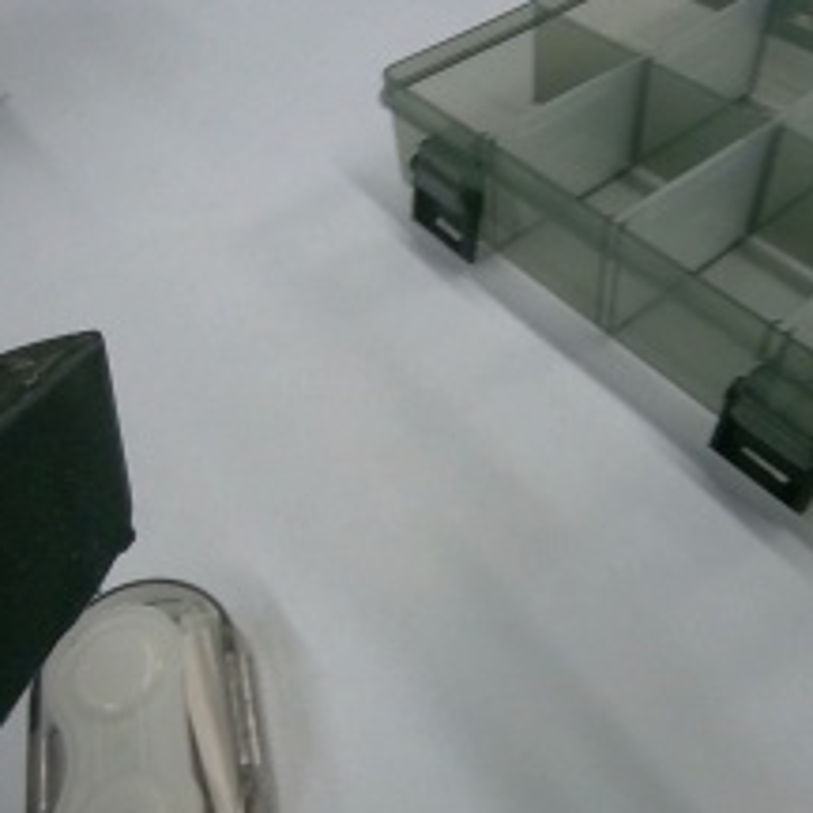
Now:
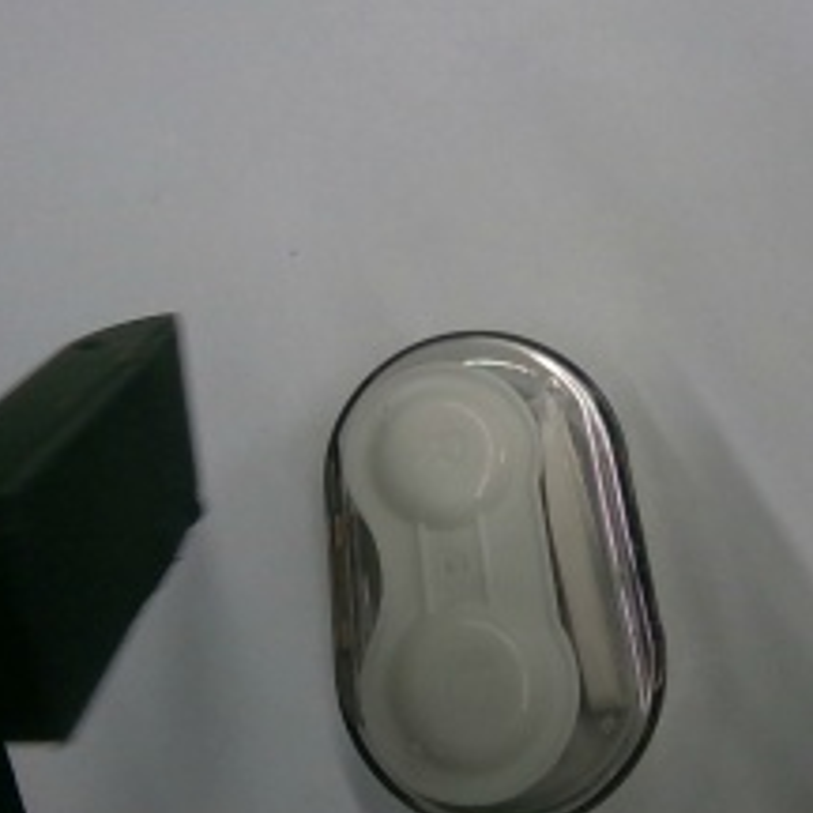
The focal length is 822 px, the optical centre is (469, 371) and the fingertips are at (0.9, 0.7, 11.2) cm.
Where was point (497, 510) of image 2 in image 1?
[152, 702]
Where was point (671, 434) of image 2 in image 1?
[274, 630]
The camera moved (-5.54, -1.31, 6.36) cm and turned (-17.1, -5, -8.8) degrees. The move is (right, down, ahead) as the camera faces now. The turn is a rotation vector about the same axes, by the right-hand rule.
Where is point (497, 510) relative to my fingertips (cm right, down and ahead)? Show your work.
Same point in image 1: (152, 702)
Lens distortion: small
With the camera's turn undone = (152, 702) rotated by (17.1, 5, 8.8) degrees = (224, 394)
Parallax in x = 224 − 497 = -273 px
Pixels from centre = 224 − 469 = -245 px
Depth = (focal length × move right − pixels from centre × move ahead) ÷ parallax = (822 × (-5.54) − (-245) × 6.36) ÷ (-273) = (-4553.88 − (-1558.2)) ÷ (-273) = -2995.68 ÷ (-273) = 11.0 cm
Right of the camera = (x − centre x) × depth ÷ focal length = (497 − 469) × 11.0 ÷ 822 = 0.4 cm
Down from the camera = (y − centre y) × depth ÷ focal length = (510 − 371) × 11.0 ÷ 822 = 1.9 cm
From the fingertips = (right, down, depth) − fingertips = (0.4, 1.9, 11.0) − (0.9, 0.7, 11.2) = (-0.5, 1.2, -0.2) cm
Would the fingertips close on that exact spot? maybe
